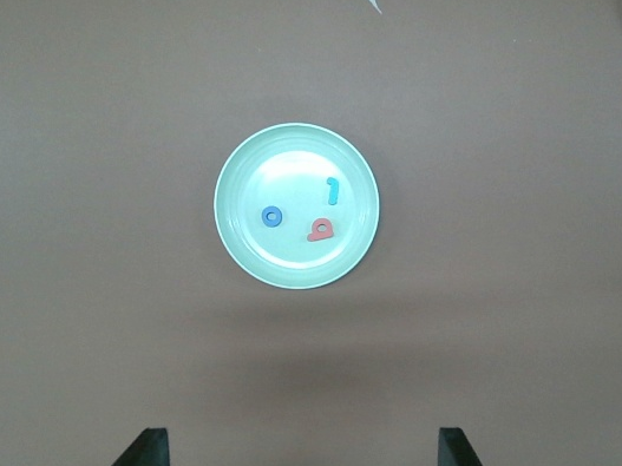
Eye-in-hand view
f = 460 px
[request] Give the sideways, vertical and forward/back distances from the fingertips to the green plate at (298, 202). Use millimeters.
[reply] left: 35, up: 105 and forward: 414
